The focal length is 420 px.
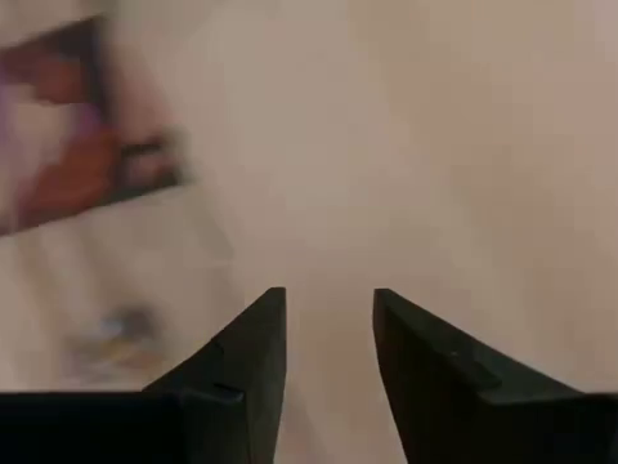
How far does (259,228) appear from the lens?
306 millimetres

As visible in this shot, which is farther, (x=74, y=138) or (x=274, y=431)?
(x=74, y=138)

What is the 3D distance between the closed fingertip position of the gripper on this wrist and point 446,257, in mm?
197

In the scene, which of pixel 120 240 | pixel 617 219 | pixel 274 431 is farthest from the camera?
pixel 120 240

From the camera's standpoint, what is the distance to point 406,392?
84 mm

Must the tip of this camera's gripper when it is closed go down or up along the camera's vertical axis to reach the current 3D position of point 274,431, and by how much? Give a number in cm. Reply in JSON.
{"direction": "down", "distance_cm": 2.2}

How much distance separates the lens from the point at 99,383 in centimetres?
30.9

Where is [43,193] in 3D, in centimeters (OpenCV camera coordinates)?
(-21.6, -3.1, 32.8)

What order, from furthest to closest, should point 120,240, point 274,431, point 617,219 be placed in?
point 120,240, point 617,219, point 274,431

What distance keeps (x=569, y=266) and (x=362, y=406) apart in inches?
6.47

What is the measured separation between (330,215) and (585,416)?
0.262 meters

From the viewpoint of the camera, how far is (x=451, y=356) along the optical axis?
0.226ft

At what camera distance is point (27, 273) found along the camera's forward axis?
12.90 inches

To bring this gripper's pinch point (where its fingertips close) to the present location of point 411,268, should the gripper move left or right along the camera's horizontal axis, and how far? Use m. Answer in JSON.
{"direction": "right", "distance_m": 0.063}

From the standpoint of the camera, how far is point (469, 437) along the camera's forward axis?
0.200 ft

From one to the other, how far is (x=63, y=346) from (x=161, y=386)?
1.032 feet

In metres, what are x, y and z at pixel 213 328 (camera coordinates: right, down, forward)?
(-0.070, 0.070, 0.302)

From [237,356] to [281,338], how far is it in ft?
0.071

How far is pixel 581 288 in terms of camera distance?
274 mm

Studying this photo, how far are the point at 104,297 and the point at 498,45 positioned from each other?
0.345 m

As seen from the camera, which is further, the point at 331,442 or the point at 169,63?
the point at 169,63

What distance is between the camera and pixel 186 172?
31.6cm

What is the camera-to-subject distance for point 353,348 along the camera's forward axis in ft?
0.944

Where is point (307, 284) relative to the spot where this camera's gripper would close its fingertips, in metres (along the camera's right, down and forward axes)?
(-0.008, 0.018, 0.187)

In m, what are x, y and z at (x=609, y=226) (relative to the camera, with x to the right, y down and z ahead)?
(0.195, -0.004, 0.276)

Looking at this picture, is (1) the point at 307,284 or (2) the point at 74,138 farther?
(2) the point at 74,138

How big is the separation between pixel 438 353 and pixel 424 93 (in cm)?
26.7
